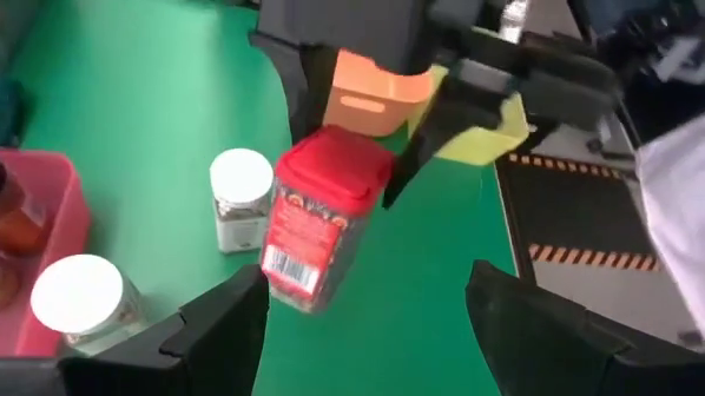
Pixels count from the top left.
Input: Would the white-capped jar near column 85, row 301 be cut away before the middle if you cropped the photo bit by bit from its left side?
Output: yes
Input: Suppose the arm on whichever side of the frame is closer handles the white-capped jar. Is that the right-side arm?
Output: no
